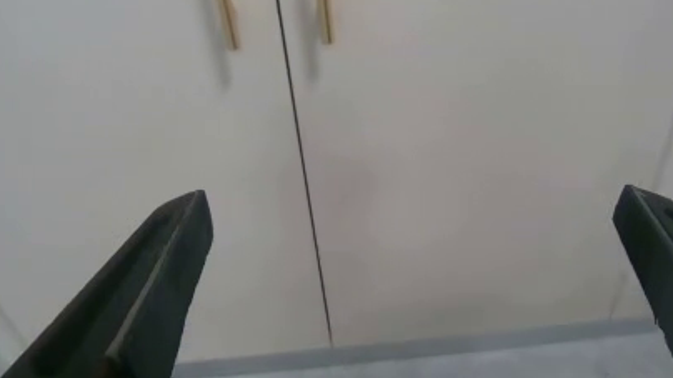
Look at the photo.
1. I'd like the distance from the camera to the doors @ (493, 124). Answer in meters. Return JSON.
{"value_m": 0.574}
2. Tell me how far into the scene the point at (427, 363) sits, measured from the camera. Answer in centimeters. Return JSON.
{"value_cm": 87.0}
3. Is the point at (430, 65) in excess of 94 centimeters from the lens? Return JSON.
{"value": false}
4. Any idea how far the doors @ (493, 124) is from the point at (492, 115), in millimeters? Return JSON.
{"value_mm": 10}
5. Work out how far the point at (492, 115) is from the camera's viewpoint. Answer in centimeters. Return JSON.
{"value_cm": 56.8}
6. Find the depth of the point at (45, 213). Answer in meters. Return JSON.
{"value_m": 0.609}
